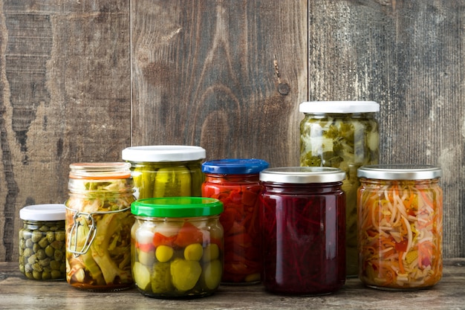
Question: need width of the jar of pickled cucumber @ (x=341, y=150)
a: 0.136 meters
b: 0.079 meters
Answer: b

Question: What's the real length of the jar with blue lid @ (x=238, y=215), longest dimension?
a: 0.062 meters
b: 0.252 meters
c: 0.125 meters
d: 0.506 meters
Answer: c

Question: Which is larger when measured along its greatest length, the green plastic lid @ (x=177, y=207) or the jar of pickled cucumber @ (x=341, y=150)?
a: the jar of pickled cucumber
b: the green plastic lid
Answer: a

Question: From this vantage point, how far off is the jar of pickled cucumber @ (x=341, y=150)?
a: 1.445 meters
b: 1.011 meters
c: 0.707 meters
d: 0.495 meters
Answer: b

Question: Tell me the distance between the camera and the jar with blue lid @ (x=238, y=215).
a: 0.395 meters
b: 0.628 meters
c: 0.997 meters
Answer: c

